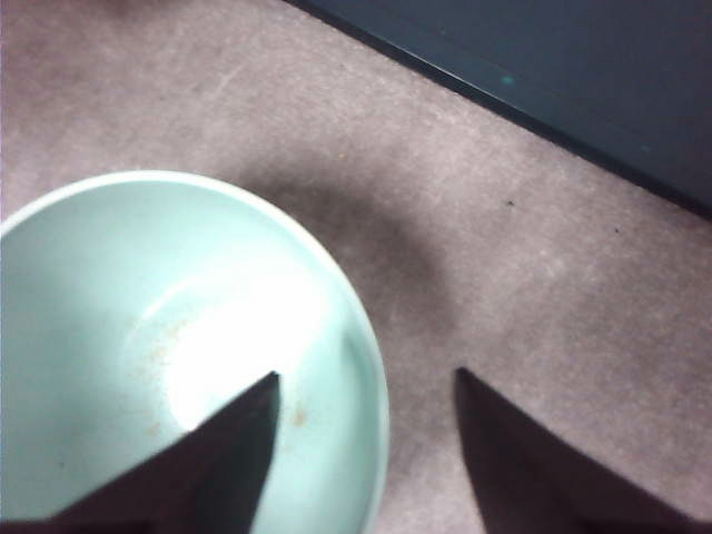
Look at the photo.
Say which is more distant from the camera: point (553, 486) or point (52, 330).
=> point (52, 330)
Who's farther from the camera here, the dark plate at (557, 67) or point (270, 215)?
=> dark plate at (557, 67)
How much distance separates the camera from the teal-green bowl at (134, 334), in inches? Number only.
=> 7
Which one is less deep in the scene, point (229, 470) or point (516, 151)?
=> point (229, 470)
Depth reading at point (562, 369), in inches? Number only.
=> 6
For this image, determine the depth of point (396, 152). I need it in inches. Number only.
=> 7
